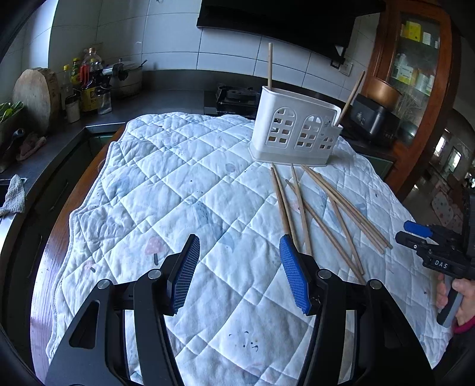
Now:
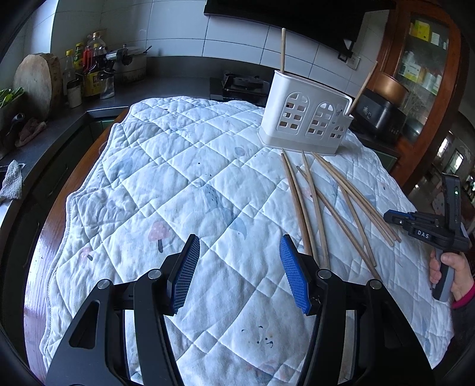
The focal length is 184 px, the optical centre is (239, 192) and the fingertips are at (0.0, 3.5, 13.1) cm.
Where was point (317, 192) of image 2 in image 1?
[305, 205]
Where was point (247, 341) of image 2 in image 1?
[234, 344]
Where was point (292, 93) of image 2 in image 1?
[280, 108]
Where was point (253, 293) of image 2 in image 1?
[240, 302]
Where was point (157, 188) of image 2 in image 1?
[152, 206]
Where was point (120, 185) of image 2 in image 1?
[118, 203]
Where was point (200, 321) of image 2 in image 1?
[191, 326]
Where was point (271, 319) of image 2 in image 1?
[256, 325]
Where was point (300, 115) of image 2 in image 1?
[288, 129]
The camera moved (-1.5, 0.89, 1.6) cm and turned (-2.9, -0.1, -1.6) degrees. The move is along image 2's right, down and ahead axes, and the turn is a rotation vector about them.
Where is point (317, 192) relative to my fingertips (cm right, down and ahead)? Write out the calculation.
In image 1: (305, 205)
Lens distortion: too large to triangulate
Depth by eye ≈ 27.1 cm
Right of the camera ≈ 12.3 cm
Down from the camera ≈ 0.1 cm
Offset = (right, down, depth) - fingertips = (12.3, 0.1, 27.1) - (0.0, 3.5, 13.1) = (12.3, -3.4, 14.0) cm
Between the fingers? no
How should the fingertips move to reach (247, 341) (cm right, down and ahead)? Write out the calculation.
In image 1: (234, 344)
Lens distortion: too large to triangulate
Depth by eye ≈ 11.7 cm
Right of the camera ≈ 0.7 cm
Down from the camera ≈ 12.6 cm
Offset = (right, down, depth) - fingertips = (0.7, 12.6, 11.7) - (0.0, 3.5, 13.1) = (0.7, 9.1, -1.4) cm
Between the fingers? no
